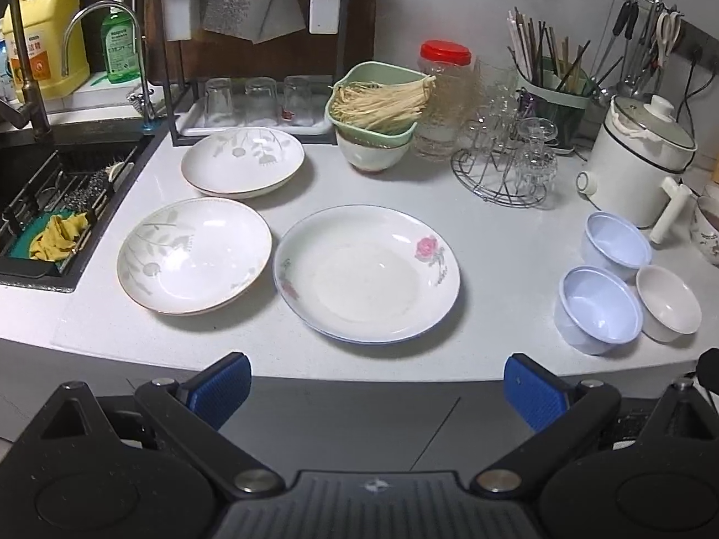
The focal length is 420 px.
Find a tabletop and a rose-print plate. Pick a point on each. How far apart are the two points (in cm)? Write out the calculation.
Tabletop: pixel (496, 268), depth ≈ 50.6 cm
Rose-print plate: pixel (367, 272), depth ≈ 46.8 cm
Gap in the image plane ≈ 15.9 cm
Depth gap = 50.6 - 46.8 = 3.8 cm
Distance = √(gap in the image plane² + depth gap²) = √(15.9² + 3.8²) = 16.3 cm
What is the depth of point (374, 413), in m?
0.42
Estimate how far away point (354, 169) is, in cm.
62.0
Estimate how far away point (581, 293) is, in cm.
48.2
